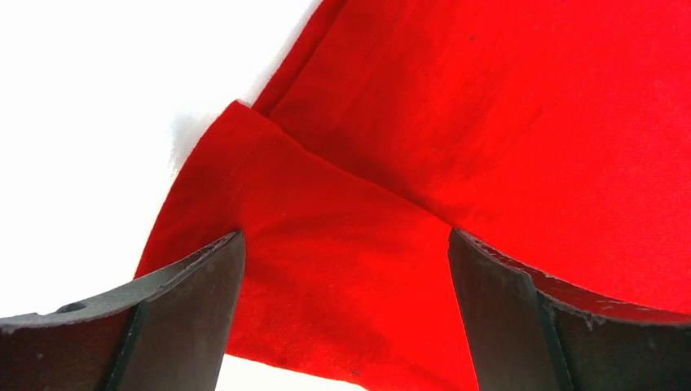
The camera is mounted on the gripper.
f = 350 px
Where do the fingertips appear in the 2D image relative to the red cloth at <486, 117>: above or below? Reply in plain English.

In the 2D image, the fingertips are below the red cloth at <486, 117>.

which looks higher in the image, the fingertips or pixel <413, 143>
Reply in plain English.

Pixel <413, 143> is higher in the image.

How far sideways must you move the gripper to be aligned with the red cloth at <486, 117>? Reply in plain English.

The sideways correction needed to align the end effector with the red cloth at <486, 117> is 6.4 cm right.

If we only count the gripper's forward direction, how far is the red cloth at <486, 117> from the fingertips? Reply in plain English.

Depth-wise, along the approach, the red cloth at <486, 117> lies in front of the fingers by 4.9 cm.

